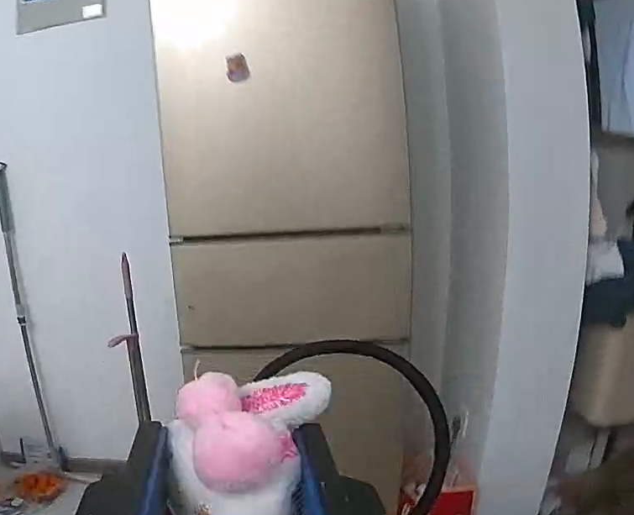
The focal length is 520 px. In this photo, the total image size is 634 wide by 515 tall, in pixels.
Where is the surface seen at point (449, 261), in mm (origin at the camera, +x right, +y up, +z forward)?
(434, -8, 1648)

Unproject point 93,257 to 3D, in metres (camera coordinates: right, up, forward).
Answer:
(-0.727, 0.008, 1.581)

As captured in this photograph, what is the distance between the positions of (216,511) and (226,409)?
0.069 ft

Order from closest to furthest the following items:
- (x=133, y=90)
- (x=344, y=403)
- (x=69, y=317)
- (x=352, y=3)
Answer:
(x=352, y=3), (x=344, y=403), (x=133, y=90), (x=69, y=317)

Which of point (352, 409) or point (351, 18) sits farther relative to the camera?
point (352, 409)

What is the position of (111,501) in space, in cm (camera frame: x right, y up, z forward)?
(-3.6, -4.4, 8.0)

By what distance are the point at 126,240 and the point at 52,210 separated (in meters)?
0.28

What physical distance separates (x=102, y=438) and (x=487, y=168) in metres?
1.58

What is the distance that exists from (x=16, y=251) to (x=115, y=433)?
2.475 feet

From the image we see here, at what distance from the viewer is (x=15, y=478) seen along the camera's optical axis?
159.6 cm

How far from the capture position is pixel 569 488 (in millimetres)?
1600

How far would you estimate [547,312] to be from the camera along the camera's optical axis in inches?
48.19

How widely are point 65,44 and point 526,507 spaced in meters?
2.06

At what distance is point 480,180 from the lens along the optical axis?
1.35m

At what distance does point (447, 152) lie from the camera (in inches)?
62.66

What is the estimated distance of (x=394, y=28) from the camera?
101.2cm

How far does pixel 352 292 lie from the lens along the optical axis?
111.2cm

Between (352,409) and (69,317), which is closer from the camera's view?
(352,409)

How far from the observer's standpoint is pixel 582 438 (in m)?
1.72

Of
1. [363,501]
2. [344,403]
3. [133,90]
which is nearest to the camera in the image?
[363,501]

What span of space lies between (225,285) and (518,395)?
81.6 cm

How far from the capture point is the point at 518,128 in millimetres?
1140

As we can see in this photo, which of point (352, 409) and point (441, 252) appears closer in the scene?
point (352, 409)
